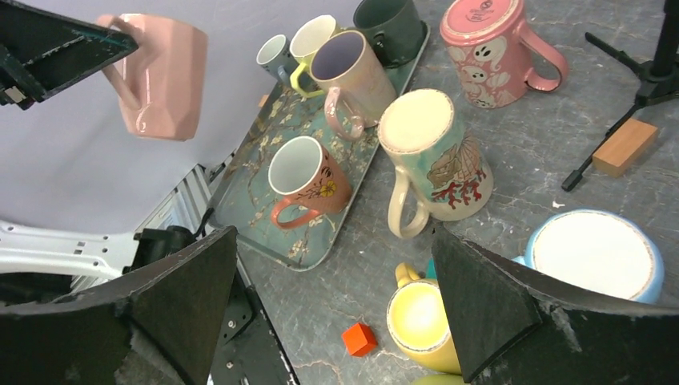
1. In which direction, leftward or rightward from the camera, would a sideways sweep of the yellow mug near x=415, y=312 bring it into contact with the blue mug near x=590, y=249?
rightward
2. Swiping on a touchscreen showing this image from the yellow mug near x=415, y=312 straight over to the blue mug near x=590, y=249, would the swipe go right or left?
right
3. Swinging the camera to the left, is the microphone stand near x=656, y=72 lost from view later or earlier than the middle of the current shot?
earlier
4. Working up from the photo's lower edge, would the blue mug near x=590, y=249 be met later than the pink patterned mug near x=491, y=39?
no
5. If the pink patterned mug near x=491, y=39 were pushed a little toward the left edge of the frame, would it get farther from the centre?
no
